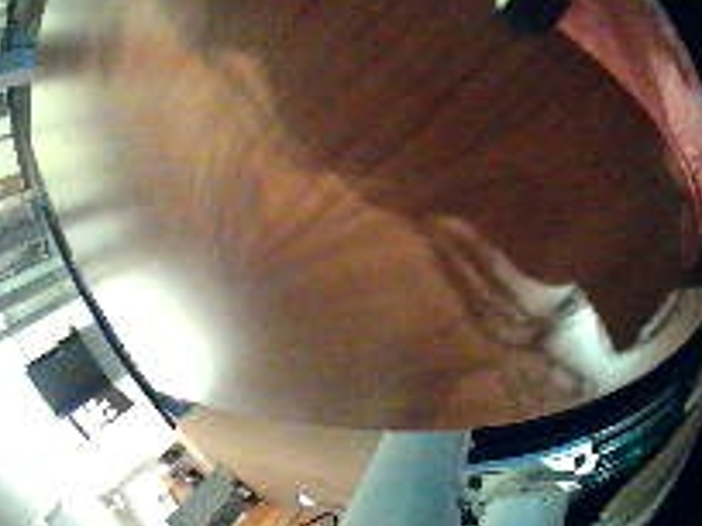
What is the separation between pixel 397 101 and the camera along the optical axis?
69mm

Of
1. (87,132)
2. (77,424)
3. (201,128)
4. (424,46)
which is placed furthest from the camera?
(77,424)

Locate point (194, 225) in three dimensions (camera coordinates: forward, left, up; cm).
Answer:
(12.1, 8.3, 2.1)

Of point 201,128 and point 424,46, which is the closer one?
point 424,46

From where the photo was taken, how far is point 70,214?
0.216 m

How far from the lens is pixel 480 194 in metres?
0.073

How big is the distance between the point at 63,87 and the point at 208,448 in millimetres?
4841

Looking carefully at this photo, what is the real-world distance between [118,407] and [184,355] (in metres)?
6.295

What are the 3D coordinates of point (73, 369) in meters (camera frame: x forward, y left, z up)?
(2.437, 4.348, -1.922)

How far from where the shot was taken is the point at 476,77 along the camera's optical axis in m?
0.059

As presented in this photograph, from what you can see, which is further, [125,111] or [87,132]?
[87,132]

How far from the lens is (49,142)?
6.78 inches

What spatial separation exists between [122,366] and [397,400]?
2.700 feet

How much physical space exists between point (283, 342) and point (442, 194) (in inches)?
4.13

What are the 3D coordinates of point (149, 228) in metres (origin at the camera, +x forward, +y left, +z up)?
(0.140, 0.136, 0.024)

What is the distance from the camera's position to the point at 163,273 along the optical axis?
156 mm

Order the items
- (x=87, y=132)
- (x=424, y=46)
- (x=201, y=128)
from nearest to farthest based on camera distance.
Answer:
(x=424, y=46)
(x=201, y=128)
(x=87, y=132)

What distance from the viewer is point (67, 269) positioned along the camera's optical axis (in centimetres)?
44.1

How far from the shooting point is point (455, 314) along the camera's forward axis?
0.092 metres

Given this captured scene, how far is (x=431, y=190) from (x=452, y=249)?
0.064 feet

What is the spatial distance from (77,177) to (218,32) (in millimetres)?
255

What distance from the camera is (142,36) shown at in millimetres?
76

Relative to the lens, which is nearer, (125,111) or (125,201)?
(125,111)
